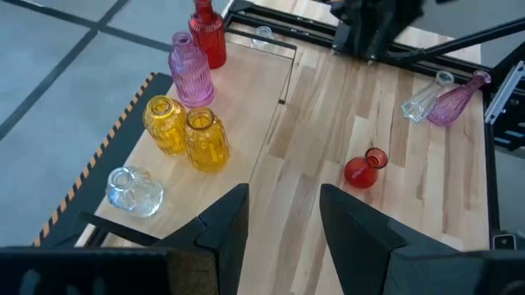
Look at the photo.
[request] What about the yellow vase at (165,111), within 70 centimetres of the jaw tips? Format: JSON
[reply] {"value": true}
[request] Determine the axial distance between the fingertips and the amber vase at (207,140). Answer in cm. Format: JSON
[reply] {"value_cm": 23.8}
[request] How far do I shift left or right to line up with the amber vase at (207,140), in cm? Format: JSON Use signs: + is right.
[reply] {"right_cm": -8.7}
